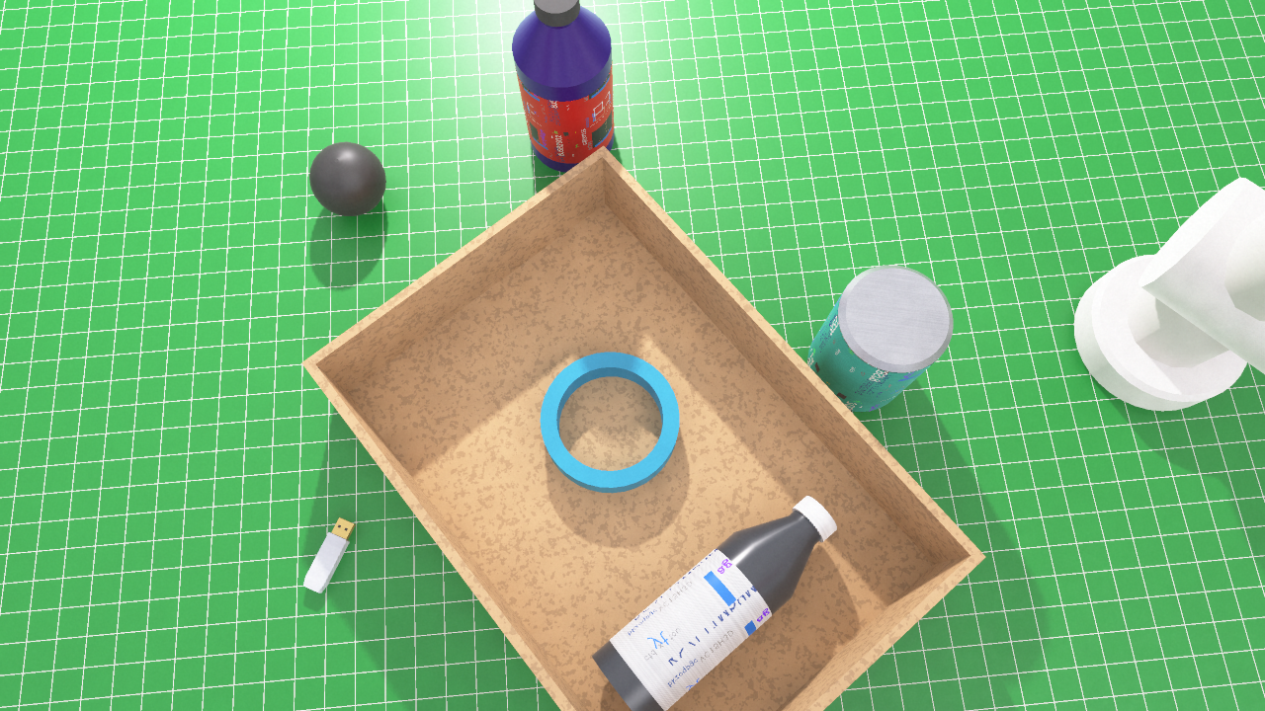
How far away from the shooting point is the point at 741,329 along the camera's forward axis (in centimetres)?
62.7

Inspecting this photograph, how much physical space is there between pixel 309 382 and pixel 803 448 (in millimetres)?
372

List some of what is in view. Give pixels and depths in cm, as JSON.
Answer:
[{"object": "ball", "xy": [347, 179], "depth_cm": 65.3}]

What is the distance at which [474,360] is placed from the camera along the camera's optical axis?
0.661 metres

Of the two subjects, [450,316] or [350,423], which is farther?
[450,316]

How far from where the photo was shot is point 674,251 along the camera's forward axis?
2.091 feet

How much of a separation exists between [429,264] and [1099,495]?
0.531 m

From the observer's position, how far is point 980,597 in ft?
2.010

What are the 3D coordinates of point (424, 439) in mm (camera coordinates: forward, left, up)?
(643, 153, -62)

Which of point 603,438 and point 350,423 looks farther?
point 603,438

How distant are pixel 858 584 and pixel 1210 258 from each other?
11.88 inches

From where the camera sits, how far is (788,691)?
1.938 ft

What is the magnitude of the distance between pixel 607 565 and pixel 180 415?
337 millimetres

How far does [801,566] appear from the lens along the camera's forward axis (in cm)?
57.6

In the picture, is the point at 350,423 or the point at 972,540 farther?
the point at 972,540

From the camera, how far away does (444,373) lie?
2.160 feet

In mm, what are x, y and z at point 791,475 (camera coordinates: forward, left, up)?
(636, -115, -87)

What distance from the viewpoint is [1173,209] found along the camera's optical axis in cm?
70.5
